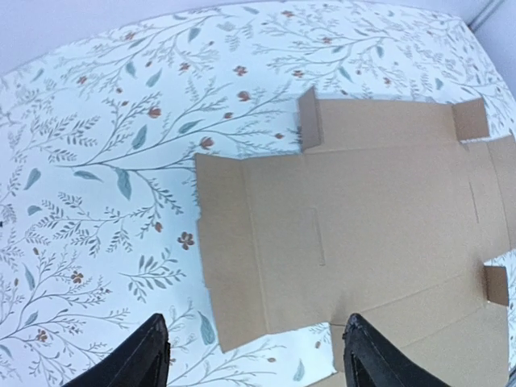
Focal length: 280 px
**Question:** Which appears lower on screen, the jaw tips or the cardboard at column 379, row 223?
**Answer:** The jaw tips

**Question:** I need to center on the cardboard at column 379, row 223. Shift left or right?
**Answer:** Right

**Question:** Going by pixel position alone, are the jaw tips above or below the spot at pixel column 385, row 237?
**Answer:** Below

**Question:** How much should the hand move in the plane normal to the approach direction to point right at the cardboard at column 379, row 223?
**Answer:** 13.8 cm right, 7.0 cm down

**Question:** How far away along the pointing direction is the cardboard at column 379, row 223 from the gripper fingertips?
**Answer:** 18.3 cm

